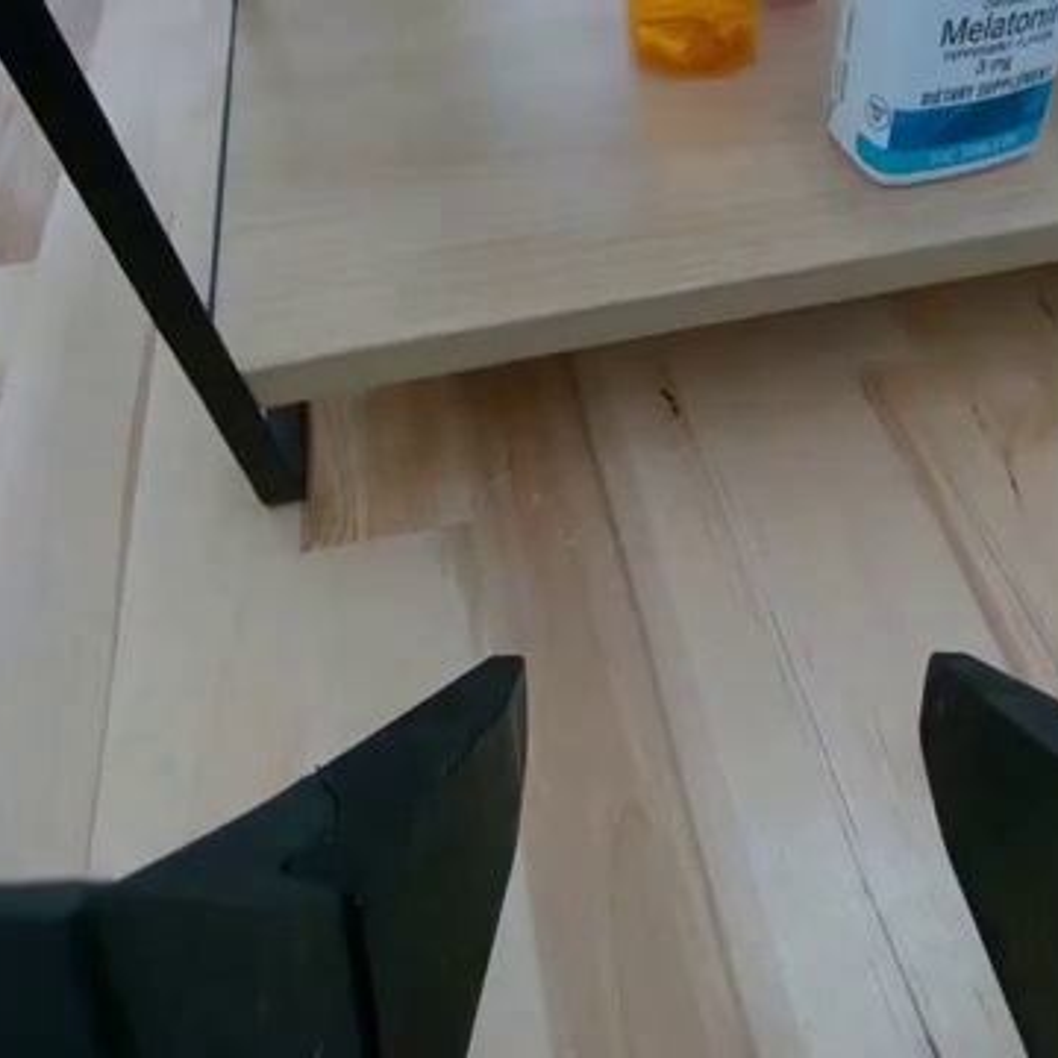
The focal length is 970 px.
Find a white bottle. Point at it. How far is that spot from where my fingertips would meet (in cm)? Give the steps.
Where the fingertips would meet: pixel (746, 697), depth ≈ 10.9 cm
White bottle: pixel (944, 72), depth ≈ 21.8 cm
Ahead = object depth − fingertip depth = 21.8 − 10.9 = 10.9 cm
Right of the fingertips ≈ 5.6 cm
Down from the fingertips ≈ -12.3 cm
Distance = √(ahead² + right² + down²) = √(10.9² + 5.6² + (-12.3)²) = 17.4 cm
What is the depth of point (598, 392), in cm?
27.2
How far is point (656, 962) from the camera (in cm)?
18.0
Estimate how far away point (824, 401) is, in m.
0.267
